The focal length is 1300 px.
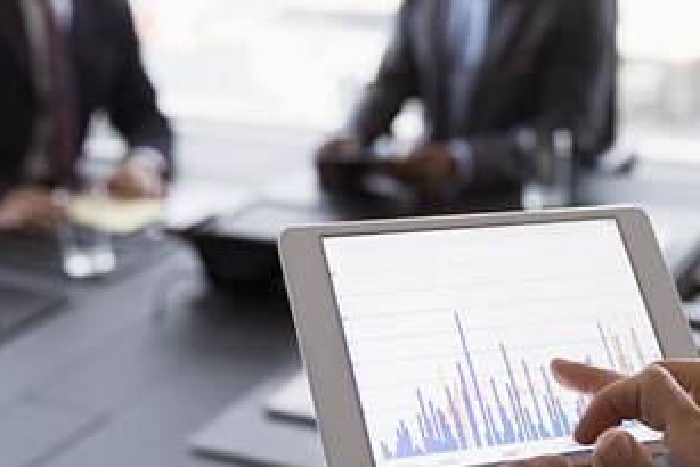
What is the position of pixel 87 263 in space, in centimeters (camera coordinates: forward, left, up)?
(223, 44, -5)

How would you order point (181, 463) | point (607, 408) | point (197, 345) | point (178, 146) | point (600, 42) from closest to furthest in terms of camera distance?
1. point (607, 408)
2. point (181, 463)
3. point (197, 345)
4. point (600, 42)
5. point (178, 146)

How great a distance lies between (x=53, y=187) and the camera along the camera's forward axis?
288cm

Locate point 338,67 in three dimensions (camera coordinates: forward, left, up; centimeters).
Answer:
(426, 4, 55)

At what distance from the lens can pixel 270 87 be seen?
4.40 m

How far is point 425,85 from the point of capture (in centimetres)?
316

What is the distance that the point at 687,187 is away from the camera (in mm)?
2517

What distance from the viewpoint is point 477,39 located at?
3023 millimetres

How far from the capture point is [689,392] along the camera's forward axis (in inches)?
36.9

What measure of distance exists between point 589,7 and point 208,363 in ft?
4.66

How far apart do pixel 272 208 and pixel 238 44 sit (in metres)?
2.16

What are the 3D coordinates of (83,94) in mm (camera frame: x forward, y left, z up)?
(3161, 639, 336)

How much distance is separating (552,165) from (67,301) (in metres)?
0.91

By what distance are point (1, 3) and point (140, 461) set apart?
1735 mm

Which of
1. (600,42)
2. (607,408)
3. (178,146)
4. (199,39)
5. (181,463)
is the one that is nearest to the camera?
(607,408)

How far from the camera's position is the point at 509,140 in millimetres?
2641

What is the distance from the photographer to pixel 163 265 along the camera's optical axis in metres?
2.23

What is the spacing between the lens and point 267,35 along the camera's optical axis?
14.2 feet

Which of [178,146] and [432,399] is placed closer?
[432,399]

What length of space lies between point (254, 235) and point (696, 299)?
1079 mm

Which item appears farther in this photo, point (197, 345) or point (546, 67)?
point (546, 67)

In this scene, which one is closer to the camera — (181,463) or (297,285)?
(297,285)

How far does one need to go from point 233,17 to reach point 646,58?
1.41 m
